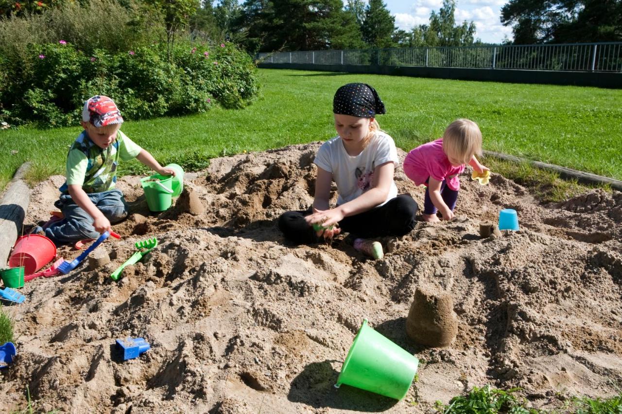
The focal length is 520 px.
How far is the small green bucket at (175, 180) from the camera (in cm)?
444.1
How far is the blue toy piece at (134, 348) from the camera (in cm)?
215.2
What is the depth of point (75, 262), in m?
3.305
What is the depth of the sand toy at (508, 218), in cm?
347.9
